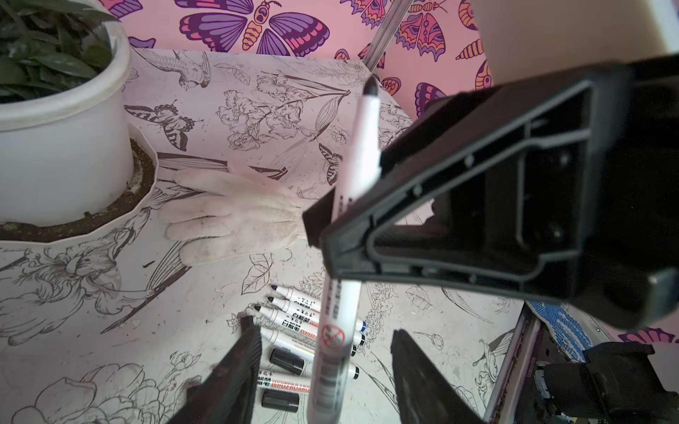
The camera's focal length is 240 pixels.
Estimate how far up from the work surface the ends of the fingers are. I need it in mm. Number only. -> 192
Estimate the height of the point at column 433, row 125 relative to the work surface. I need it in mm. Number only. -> 252
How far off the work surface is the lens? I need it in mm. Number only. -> 290
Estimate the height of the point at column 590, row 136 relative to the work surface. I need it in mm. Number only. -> 281
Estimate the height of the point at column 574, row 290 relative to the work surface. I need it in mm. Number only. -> 254
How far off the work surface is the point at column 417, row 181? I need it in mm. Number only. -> 253
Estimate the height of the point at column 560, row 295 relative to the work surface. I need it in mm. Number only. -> 251
